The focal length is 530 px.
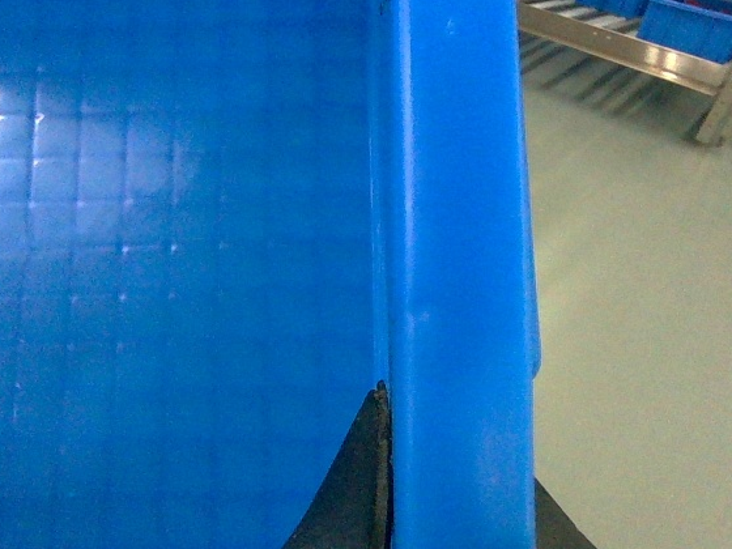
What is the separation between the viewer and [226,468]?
208mm

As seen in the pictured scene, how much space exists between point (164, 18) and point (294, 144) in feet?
0.282

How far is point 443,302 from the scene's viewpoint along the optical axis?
0.065m

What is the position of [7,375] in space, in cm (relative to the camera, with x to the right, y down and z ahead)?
(-14.9, 4.2, 21.6)

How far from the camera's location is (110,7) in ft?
0.786

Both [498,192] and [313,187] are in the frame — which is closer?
[498,192]

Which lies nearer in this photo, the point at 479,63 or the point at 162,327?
the point at 479,63

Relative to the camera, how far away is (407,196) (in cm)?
6.7

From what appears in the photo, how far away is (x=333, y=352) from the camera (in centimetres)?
21.6

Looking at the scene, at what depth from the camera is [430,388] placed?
0.065 metres

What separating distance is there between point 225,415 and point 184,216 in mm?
86

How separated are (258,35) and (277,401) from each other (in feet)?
0.534

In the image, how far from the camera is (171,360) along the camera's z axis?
0.215 metres

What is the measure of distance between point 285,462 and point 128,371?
7.5cm

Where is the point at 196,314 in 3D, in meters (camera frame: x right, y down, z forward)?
(-0.071, 0.017, 0.218)

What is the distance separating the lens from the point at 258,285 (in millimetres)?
220

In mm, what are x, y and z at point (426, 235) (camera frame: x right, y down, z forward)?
(8, -5, 66)

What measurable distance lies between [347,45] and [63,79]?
130 mm

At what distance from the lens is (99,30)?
0.239 metres

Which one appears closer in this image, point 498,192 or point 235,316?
point 498,192

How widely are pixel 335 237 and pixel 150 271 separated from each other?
0.080 meters
